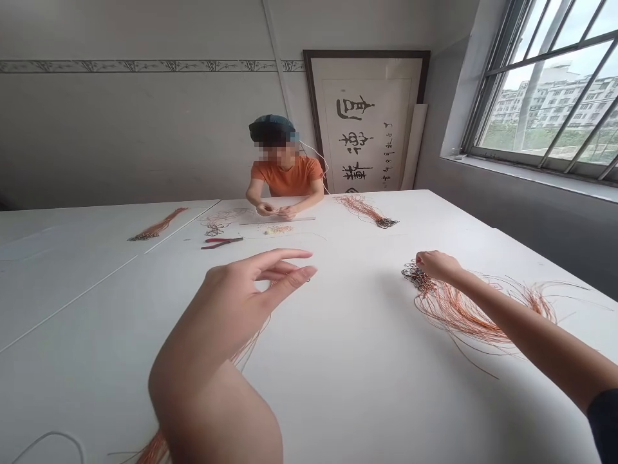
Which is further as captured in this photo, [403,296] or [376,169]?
[376,169]

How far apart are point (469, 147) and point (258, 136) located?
1358mm

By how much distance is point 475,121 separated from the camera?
42.64 inches

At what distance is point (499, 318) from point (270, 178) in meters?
1.187

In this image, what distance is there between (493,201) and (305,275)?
1.495 m

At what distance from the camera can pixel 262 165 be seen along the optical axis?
1142mm

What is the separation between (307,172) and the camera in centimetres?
110.5

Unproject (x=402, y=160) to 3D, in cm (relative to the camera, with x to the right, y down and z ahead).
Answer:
(85.9, -88.5, 173.7)

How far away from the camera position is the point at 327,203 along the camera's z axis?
40.62 inches

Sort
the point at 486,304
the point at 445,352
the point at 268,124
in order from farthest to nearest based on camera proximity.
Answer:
the point at 268,124 → the point at 445,352 → the point at 486,304

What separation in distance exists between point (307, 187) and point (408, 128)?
3.971ft

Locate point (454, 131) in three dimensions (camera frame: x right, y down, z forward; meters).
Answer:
(0.968, -0.900, 1.185)

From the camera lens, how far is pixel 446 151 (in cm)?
126.1

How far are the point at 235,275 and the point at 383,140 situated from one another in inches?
77.04

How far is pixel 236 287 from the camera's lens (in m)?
0.171

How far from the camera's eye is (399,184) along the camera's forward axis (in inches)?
76.27

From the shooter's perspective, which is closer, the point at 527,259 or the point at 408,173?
the point at 527,259

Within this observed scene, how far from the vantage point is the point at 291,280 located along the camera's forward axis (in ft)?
0.628

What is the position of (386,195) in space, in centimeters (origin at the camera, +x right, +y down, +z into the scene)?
(43.8, -28.0, 109.0)

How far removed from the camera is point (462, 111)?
1095 mm

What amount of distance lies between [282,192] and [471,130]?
135.0cm

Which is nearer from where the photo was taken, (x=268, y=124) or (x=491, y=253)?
(x=491, y=253)

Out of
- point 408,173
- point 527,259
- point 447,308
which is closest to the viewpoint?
point 447,308
